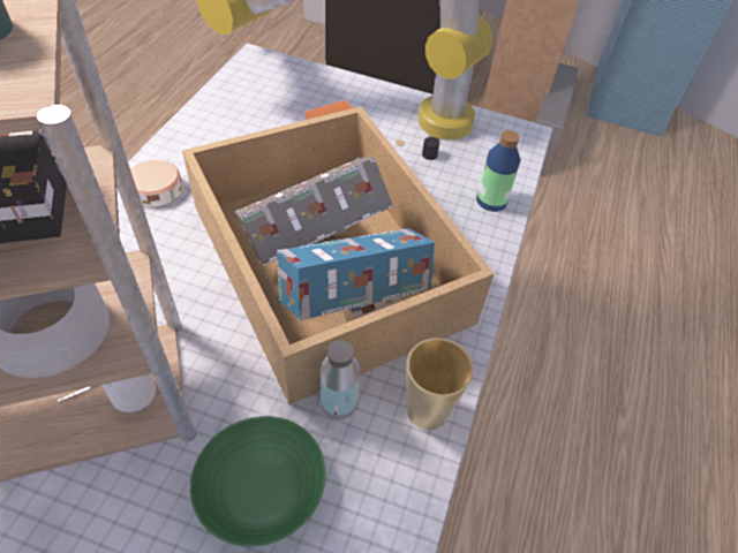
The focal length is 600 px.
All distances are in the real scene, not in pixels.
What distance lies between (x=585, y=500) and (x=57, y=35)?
1512mm

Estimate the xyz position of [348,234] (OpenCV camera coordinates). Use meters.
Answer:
(-0.032, -0.069, 0.989)

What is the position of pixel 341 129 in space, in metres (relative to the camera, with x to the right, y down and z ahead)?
(-0.045, -0.248, 1.017)

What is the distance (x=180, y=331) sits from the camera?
859mm

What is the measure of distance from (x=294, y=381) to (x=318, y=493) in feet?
0.452

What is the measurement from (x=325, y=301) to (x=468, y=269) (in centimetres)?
20.8

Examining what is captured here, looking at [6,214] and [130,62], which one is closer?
[6,214]

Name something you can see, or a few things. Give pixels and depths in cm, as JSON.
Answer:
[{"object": "bottle", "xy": [339, 381], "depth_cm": 71.2}, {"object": "box", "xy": [354, 272], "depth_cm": 78.0}, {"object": "can", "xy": [157, 182], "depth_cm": 99.4}, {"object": "cap", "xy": [430, 148], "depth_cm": 110.1}]

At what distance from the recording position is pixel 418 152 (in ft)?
3.726

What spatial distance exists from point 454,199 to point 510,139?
0.158m

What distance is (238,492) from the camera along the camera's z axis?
718 millimetres

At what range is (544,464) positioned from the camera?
156.5 centimetres

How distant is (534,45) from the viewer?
6.955 feet

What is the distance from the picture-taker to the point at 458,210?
41.08 inches

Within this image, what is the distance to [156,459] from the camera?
74.3 cm

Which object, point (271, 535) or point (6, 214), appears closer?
point (6, 214)

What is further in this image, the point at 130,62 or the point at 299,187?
the point at 130,62

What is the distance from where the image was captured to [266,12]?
105.3 centimetres
